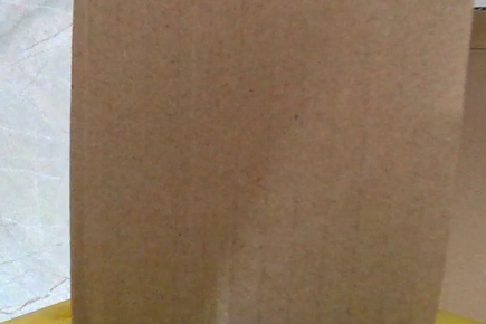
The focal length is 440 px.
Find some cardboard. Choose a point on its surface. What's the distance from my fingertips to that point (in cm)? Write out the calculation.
Where the fingertips would meet: at (229, 312), depth ≈ 9.3 cm
Cardboard: at (273, 27), depth ≈ 5.5 cm
Ahead = object depth - fingertip depth = 5.5 - 9.3 = -3.8 cm
Right of the fingertips ≈ 0.5 cm
Down from the fingertips ≈ -5.0 cm
Distance = √(ahead² + right² + down²) = √((-3.8)² + 0.5² + (-5.0)²) = 6.3 cm
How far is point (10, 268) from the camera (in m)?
0.212
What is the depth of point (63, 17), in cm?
20.0
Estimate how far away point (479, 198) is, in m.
0.211
